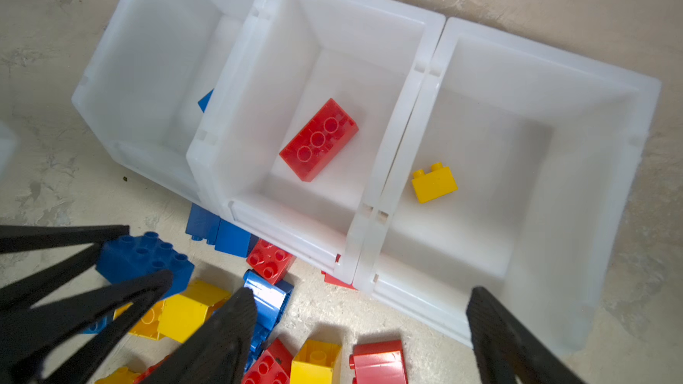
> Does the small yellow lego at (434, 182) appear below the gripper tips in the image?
No.
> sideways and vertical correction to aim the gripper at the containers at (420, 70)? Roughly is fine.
The move is 4 cm to the right and 6 cm up.
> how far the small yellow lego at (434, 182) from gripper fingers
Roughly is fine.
Roughly 13 cm.
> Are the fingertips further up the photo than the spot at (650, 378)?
Yes.
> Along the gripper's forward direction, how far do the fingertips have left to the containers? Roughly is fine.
Roughly 10 cm ahead of the tips.
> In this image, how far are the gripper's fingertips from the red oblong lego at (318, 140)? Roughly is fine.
I'd put it at 15 cm.
